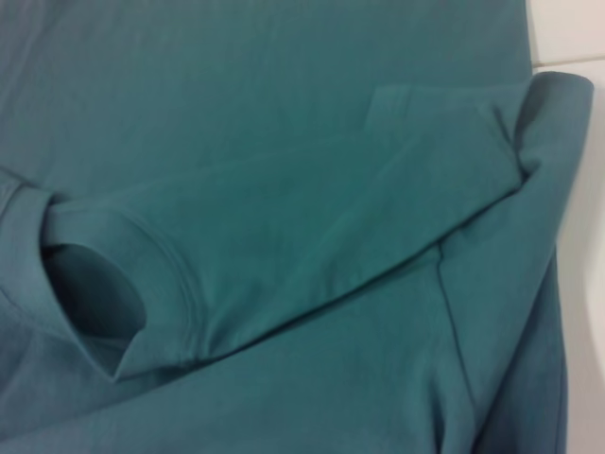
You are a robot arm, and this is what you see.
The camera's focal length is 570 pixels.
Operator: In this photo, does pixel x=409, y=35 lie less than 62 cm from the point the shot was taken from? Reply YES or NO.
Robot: YES
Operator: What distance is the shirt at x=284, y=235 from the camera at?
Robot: Roughly 27.6 cm from the viewpoint.
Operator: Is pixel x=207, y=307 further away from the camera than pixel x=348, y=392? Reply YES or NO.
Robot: YES
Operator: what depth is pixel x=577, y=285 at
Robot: Approximately 22.6 cm.
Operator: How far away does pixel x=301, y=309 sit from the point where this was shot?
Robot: About 25.1 cm from the camera.
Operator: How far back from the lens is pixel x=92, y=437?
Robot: It's about 24.4 cm away.
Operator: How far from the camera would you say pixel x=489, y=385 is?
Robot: The depth is 21.1 cm.
